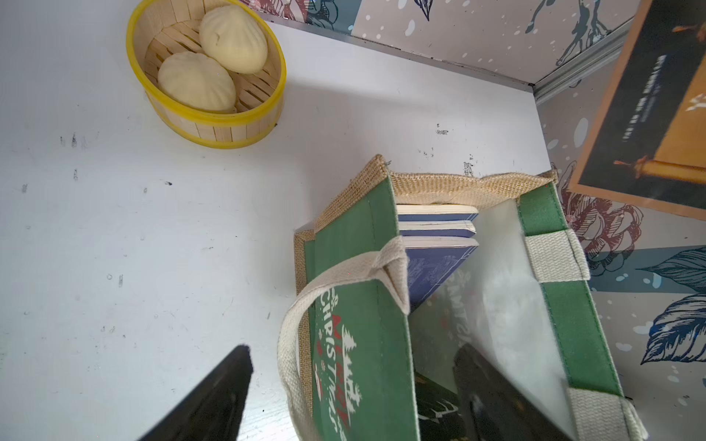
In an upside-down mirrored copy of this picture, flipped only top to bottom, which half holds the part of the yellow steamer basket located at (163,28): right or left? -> Left.
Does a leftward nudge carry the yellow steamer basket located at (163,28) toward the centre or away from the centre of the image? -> Away from the centre.
